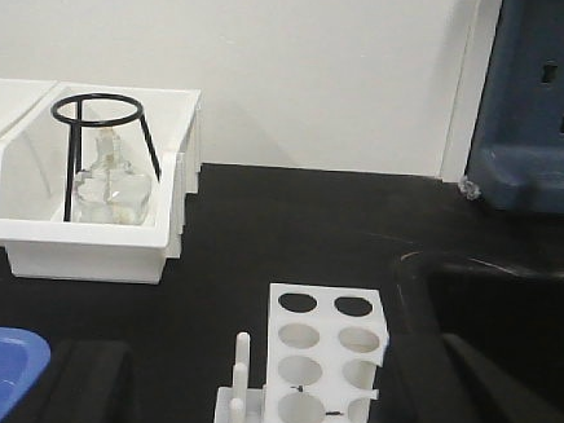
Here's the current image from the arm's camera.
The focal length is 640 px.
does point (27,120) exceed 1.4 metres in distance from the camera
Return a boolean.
false
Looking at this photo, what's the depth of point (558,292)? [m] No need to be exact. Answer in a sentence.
Point (558,292) is at a depth of 0.61 metres.
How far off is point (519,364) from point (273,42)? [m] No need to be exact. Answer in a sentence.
The segment joining point (273,42) and point (519,364) has a length of 0.42 metres.
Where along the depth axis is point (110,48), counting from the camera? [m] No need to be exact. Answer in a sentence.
Seen from the camera, point (110,48) lies at a depth of 0.73 metres.
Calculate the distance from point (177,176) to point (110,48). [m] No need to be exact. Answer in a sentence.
In the real scene, point (177,176) and point (110,48) are separated by 0.27 metres, point to point.
